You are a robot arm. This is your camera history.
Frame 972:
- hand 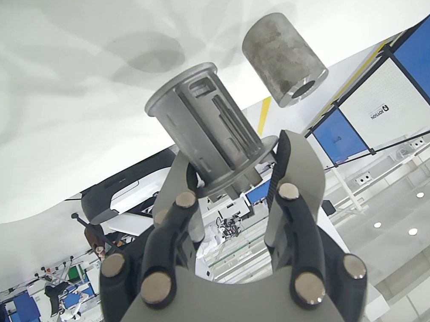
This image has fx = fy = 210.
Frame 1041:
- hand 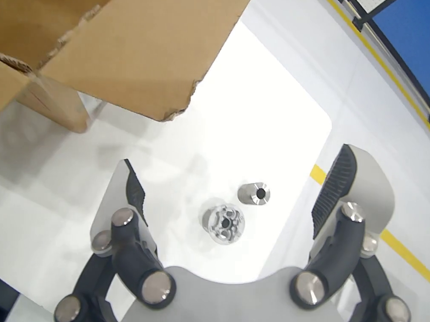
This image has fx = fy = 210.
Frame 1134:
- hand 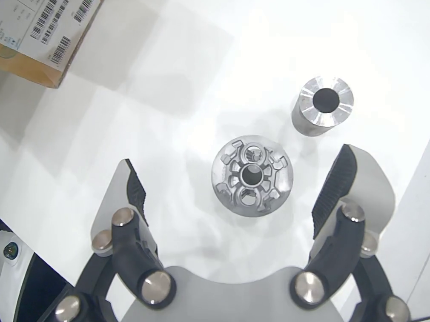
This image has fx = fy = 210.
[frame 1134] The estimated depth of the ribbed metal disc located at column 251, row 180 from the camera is 5.5 inches.
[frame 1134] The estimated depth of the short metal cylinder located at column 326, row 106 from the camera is 5.7 inches.
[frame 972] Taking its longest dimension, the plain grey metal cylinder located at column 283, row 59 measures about 2.4 inches.
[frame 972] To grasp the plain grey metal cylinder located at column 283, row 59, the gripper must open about 1.5 inches.
